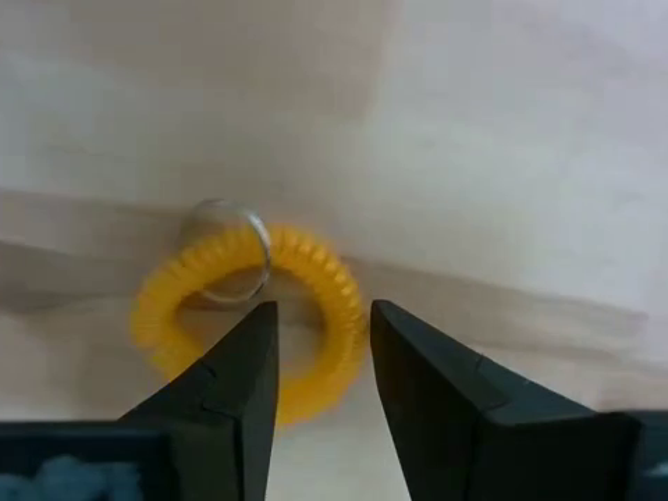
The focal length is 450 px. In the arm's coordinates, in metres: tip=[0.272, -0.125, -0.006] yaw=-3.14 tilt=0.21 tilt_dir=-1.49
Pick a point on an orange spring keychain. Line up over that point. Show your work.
Orange spring keychain: pixel (212, 269)
Going straight down, the gripper lands at: (332, 321)
Offset right in the image ≈ -0.029 m
Offset up in the image ≈ 0.013 m
Image right, in the arm's axes = (cos(yaw), sin(yaw)) = (cos(-3.14), sin(-3.14)) = (-1.000, -0.002)
Image up, in the arm's axes = (-sin(yaw), cos(yaw)) = (0.002, -1.000)
Move = offset right × image right + offset up × image up = -0.029 × (-1.000, -0.002) + 0.013 × (0.002, -1.000) = (0.029, -0.013) m
Target = tip + move = (0.272, -0.125) + (0.029, -0.013) = (0.301, -0.138) m
Distance to move = √(0.029² + (-0.013)²) = 0.032 m
Lined up before moving (within 0.02 m)? 0.032 ≥ 0.02, so no
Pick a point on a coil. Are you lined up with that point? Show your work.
Coil: pixel (319, 379)
Going straight down, the gripper lands at: (332, 321)
Offset right in the image ≈ -0.003 m
Offset up in the image ≈ -0.015 m
Image right, in the arm's axes = (cos(yaw), sin(yaw)) = (cos(-3.14), sin(-3.14)) = (-1.000, -0.002)
Image up, in the arm's axes = (-sin(yaw), cos(yaw)) = (0.002, -1.000)
Move = offset right × image right + offset up × image up = -0.003 × (-1.000, -0.002) + (-0.015) × (0.002, -1.000) = (0.003, 0.015) m
Target = tip + move = (0.272, -0.125) + (0.003, 0.015) = (0.275, -0.110) m
Distance to move = √(0.003² + 0.015²) = 0.015 m
Lined up (within 0.02 m)? 0.015 < 0.02, so yes
